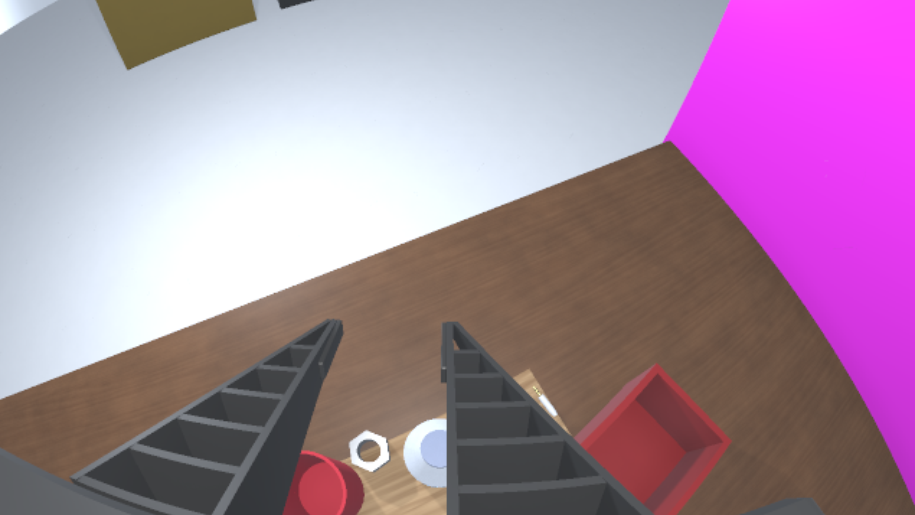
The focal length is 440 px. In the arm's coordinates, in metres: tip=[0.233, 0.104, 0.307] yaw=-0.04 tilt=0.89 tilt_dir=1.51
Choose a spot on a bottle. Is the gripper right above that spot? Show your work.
Bottle: at (430, 453)
Going straight down, the gripper lands at: (418, 430)
Offset right in the image ≈ 0.011 m
Offset up in the image ≈ -0.023 m
Image right, in the arm's axes = (cos(yaw), sin(yaw)) = (cos(-0.04), sin(-0.04)) = (0.999, -0.040)
Image up, in the arm's axes = (-sin(yaw), cos(yaw)) = (0.040, 0.999)
Move = offset right × image right + offset up × image up = 0.011 × (0.999, -0.040) + (-0.023) × (0.040, 0.999) = (0.010, -0.023) m
Goal = tip + move = (0.233, 0.104) + (0.010, -0.023) = (0.243, 0.081) m
Distance to move = √(0.010² + (-0.023)²) = 0.025 m
Lined up (within 0.02 m)? 0.025 ≥ 0.02, so no
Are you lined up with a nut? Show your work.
Nut: at (360, 442)
Going straight down, the gripper lands at: (418, 430)
Offset right in the image ≈ -0.062 m
Offset up in the image ≈ -0.004 m
Image right, in the arm's axes = (cos(yaw), sin(yaw)) = (cos(-0.04), sin(-0.04)) = (0.999, -0.040)
Image up, in the arm's axes = (-sin(yaw), cos(yaw)) = (0.040, 0.999)
Move = offset right × image right + offset up × image up = -0.062 × (0.999, -0.040) + (-0.004) × (0.040, 0.999) = (-0.062, -0.002) m
Goal = tip + move = (0.233, 0.104) + (-0.062, -0.002) = (0.171, 0.102) m
Distance to move = √((-0.062)² + (-0.002)²) = 0.062 m
Lined up (within 0.02 m)? 0.062 ≥ 0.02, so no
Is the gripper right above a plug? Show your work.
Plug: at (545, 403)
Going straight down, the gripper lands at: (418, 430)
Offset right in the image ≈ 0.134 m
Offset up in the image ≈ 0.041 m
Image right, in the arm's axes = (cos(yaw), sin(yaw)) = (cos(-0.04), sin(-0.04)) = (0.999, -0.040)
Image up, in the arm's axes = (-sin(yaw), cos(yaw)) = (0.040, 0.999)
Move = offset right × image right + offset up × image up = 0.134 × (0.999, -0.040) + 0.041 × (0.040, 0.999) = (0.136, 0.036) m
Goal = tip + move = (0.233, 0.104) + (0.136, 0.036) = (0.369, 0.140) m
Distance to move = √(0.136² + 0.036²) = 0.141 m
Lined up (within 0.02 m)? 0.141 ≥ 0.02, so no
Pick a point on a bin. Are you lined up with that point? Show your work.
Bin: at (654, 442)
Going straight down, the gripper lands at: (418, 430)
Offset right in the image ≈ 0.263 m
Offset up in the image ≈ -0.016 m
Image right, in the arm's axes = (cos(yaw), sin(yaw)) = (cos(-0.04), sin(-0.04)) = (0.999, -0.040)
Image up, in the arm's axes = (-sin(yaw), cos(yaw)) = (0.040, 0.999)
Move = offset right × image right + offset up × image up = 0.263 × (0.999, -0.040) + (-0.016) × (0.040, 0.999) = (0.262, -0.027) m
Goal = tip + move = (0.233, 0.104) + (0.262, -0.027) = (0.495, 0.077) m
Distance to move = √(0.262² + (-0.027)²) = 0.263 m
Lined up (within 0.02 m)? 0.263 ≥ 0.02, so no
